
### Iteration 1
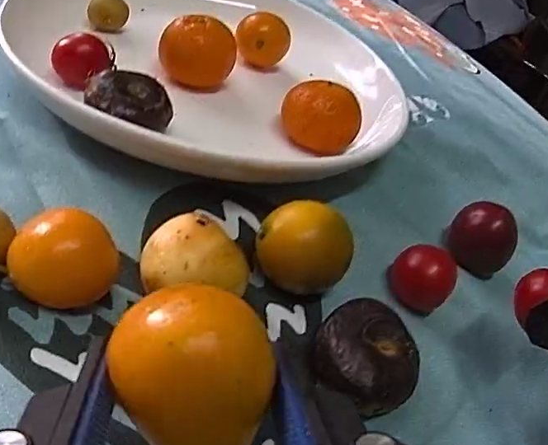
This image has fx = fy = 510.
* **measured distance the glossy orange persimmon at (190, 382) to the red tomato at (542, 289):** 15.2 cm

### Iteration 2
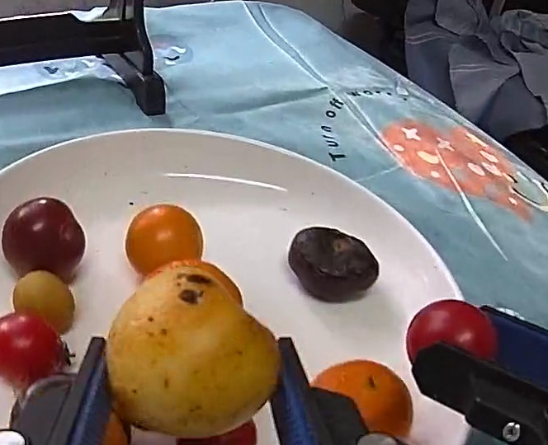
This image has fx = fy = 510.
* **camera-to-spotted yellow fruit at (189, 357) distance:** 9.7 cm
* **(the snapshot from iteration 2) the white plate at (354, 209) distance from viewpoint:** 30.1 cm
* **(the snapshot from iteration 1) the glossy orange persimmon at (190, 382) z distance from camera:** 10.2 cm
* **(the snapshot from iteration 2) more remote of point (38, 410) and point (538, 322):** Point (538, 322)
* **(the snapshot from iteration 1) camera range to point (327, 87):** 26.8 cm
